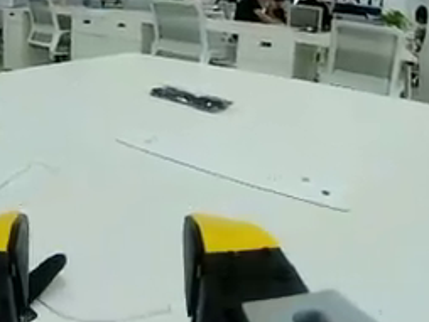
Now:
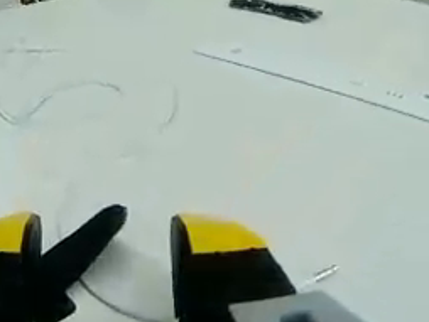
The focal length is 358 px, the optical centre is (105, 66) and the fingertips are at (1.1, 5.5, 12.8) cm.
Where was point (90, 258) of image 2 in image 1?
[42, 288]
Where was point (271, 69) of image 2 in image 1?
[178, 158]
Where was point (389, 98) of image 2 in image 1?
[270, 182]
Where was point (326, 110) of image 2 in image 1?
[216, 193]
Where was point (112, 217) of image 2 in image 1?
[57, 262]
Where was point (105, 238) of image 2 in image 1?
[51, 276]
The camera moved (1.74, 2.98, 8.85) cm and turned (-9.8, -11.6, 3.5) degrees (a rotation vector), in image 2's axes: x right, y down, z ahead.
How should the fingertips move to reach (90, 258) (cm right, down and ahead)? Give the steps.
In image 1: (42, 288)
Lens distortion: too large to triangulate
Depth by eye ≈ 13.8 cm
Right of the camera ≈ -0.6 cm
Down from the camera ≈ 8.3 cm
Offset = (right, down, depth) - fingertips = (-0.6, 8.3, 13.8) - (1.1, 5.5, 12.8) = (-1.7, 2.8, 1.0) cm
Between the fingers? no
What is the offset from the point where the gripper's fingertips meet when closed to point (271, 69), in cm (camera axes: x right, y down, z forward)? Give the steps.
In image 1: (178, 158)
Lens distortion: too large to triangulate
Depth by eye ≈ 32.2 cm
Right of the camera ≈ 16.2 cm
Down from the camera ≈ 0.4 cm
Offset = (right, down, depth) - fingertips = (16.2, 0.4, 32.2) - (1.1, 5.5, 12.8) = (15.1, -5.1, 19.4) cm
Between the fingers? no
